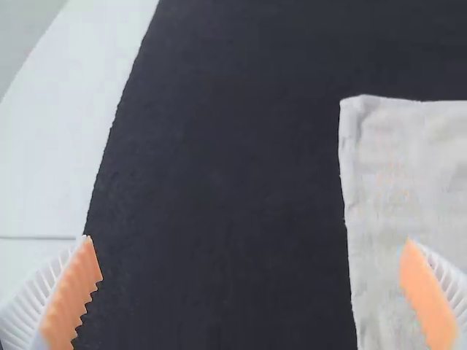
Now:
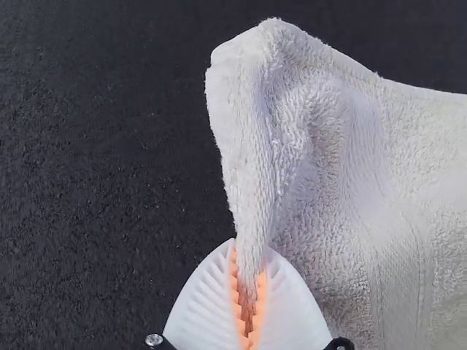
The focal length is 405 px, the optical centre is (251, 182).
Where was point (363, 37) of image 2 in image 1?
[435, 91]
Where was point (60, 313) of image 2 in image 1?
[289, 178]
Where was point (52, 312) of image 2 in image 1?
[285, 177]
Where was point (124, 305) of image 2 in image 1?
[322, 176]
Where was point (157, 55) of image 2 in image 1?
[342, 88]
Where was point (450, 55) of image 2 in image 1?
out of view
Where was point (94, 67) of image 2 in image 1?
[313, 88]
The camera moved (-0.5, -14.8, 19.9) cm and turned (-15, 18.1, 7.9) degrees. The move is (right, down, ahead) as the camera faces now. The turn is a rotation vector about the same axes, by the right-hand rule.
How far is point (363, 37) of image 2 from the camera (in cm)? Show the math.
Same point in image 1: (435, 91)
Lens distortion: too large to triangulate
Depth ~ 19.9 cm
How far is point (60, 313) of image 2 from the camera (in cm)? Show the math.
Same point in image 1: (289, 178)
Lens distortion: too large to triangulate
Depth ~ 14.2 cm
